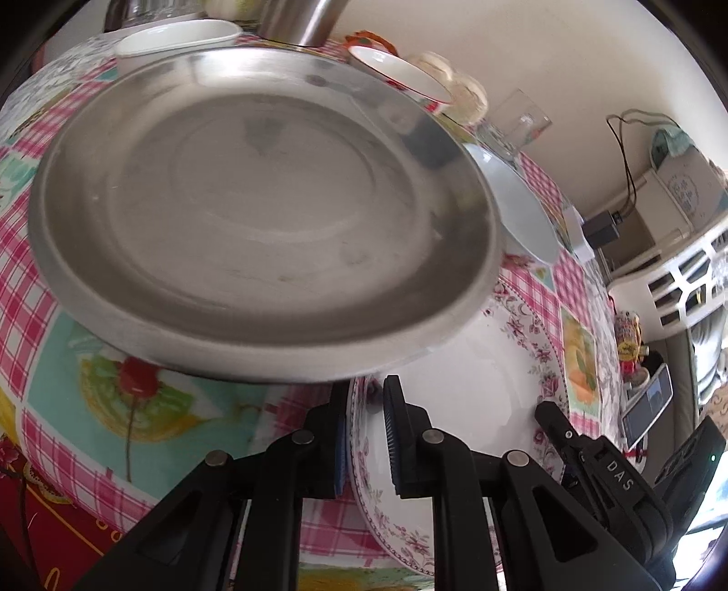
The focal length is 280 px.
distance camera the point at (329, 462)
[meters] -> 0.070 m.
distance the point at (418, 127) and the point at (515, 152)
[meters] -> 0.335 m.
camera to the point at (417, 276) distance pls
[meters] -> 0.123 m.
